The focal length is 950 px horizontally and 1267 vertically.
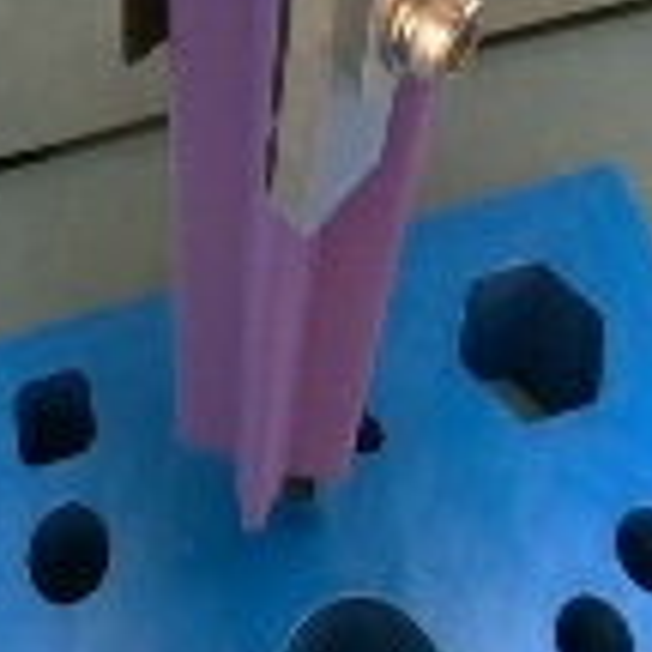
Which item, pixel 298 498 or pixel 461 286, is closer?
pixel 298 498

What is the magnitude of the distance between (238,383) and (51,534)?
0.287 feet

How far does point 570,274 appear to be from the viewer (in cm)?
29.9

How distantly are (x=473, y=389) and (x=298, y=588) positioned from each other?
6.8 centimetres

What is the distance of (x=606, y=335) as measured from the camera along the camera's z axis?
11.40 inches

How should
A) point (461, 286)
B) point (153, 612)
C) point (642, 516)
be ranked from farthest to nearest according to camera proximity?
point (461, 286) > point (642, 516) > point (153, 612)

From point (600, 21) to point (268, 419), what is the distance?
10.87 inches

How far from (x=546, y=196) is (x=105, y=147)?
0.572 ft

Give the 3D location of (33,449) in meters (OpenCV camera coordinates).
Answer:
(-0.091, 0.029, 0.285)

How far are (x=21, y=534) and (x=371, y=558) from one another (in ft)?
0.310

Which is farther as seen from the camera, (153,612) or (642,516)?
(642,516)

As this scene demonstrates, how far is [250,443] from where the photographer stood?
20.9 cm

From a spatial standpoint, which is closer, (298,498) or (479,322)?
(298,498)

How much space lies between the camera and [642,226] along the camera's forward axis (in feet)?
1.008

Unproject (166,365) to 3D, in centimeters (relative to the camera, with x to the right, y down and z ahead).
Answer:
(-4.8, 0.9, 27.9)

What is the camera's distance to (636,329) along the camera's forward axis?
0.953ft

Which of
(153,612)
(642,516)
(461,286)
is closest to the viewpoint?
(153,612)

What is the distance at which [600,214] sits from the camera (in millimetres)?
309

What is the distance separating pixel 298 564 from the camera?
0.831ft

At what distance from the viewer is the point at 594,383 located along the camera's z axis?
0.965 ft

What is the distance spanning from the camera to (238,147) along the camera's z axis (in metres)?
0.168

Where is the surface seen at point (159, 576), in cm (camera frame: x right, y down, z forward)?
(-4.4, 5.0, 25.0)

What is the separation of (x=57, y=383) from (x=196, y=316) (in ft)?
0.315
